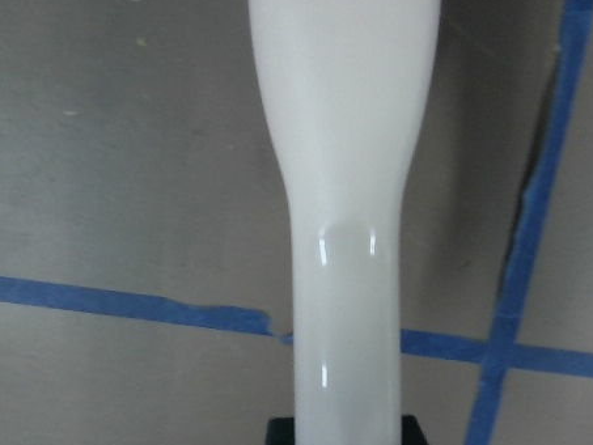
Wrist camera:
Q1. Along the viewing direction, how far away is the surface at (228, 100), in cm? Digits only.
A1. 19.7

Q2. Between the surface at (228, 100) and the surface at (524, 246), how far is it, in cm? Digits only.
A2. 11.0

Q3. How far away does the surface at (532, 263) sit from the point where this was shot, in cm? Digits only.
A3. 20.7

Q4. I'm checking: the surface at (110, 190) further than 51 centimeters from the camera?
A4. no

